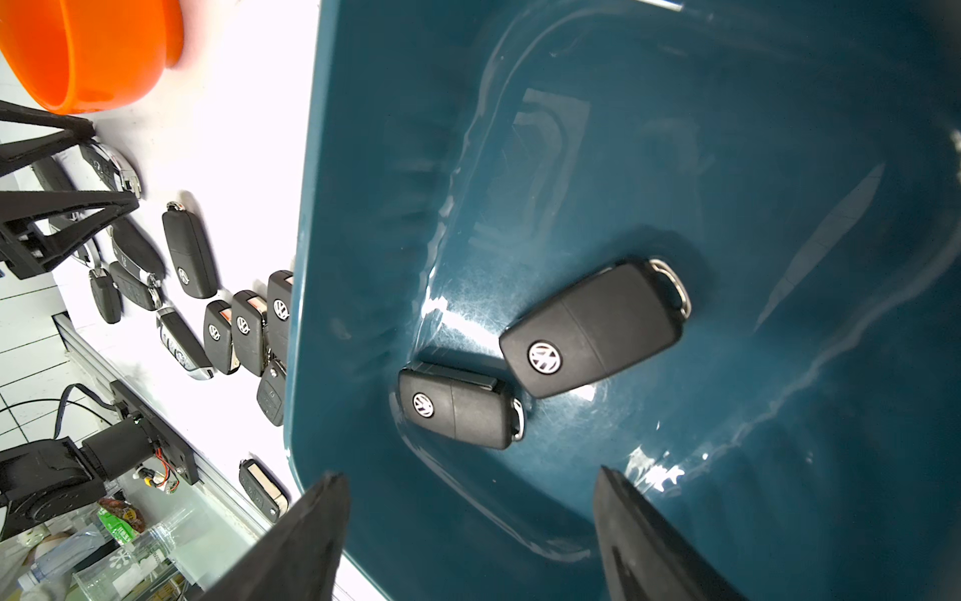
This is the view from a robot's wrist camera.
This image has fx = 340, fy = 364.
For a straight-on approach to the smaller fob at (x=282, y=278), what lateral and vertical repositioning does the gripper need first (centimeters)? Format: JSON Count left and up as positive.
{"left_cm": 11.8, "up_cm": 0.5}
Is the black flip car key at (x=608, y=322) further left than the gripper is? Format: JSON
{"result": false}
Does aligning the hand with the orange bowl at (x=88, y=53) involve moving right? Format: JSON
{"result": false}
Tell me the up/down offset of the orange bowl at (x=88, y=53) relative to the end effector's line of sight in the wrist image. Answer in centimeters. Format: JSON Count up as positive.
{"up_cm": 11.4}
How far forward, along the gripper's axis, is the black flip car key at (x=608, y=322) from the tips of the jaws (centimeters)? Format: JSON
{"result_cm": 3.9}
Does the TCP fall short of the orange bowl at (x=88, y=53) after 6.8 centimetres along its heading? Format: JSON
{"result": true}
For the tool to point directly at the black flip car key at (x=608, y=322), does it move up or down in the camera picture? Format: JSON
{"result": "up"}
